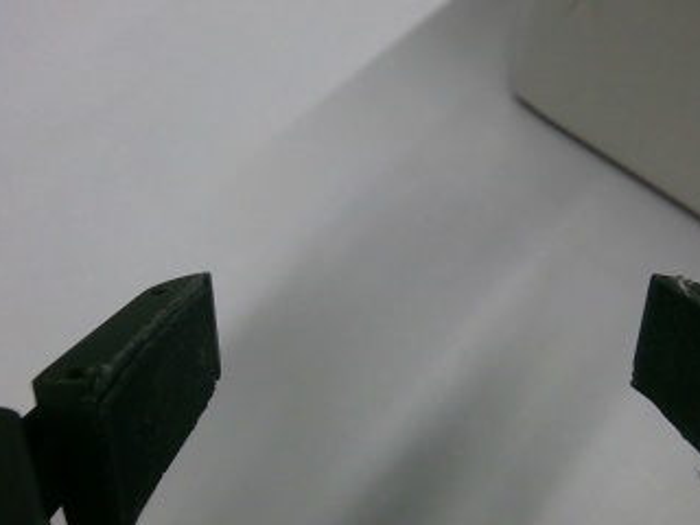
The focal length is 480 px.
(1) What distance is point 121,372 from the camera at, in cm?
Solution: Around 6.6 centimetres.
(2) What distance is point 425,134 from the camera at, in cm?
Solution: Around 21.8 centimetres.
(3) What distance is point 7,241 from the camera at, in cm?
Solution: Around 21.9 centimetres.
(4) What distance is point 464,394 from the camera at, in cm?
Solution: Around 16.9 centimetres.
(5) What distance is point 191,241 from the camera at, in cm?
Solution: Around 20.8 centimetres.
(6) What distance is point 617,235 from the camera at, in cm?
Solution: Around 18.6 centimetres.
